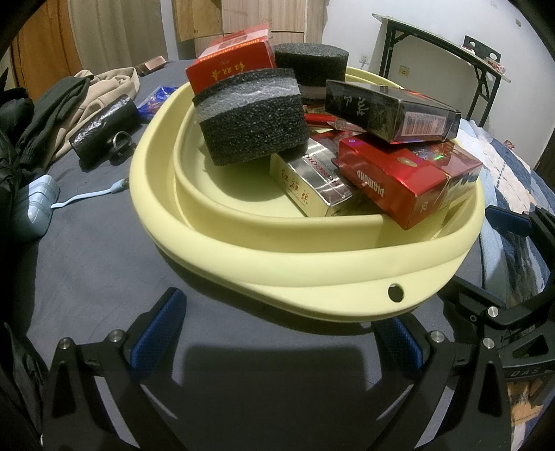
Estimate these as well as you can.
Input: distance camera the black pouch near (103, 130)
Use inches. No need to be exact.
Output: 6 inches
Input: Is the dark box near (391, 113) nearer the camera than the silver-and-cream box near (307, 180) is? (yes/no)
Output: Yes
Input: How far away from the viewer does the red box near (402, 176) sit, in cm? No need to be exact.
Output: 8 centimetres
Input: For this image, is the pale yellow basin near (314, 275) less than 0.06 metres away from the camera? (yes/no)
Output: No
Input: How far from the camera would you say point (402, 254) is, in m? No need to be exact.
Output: 0.07 metres
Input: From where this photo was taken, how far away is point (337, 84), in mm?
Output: 99 millimetres
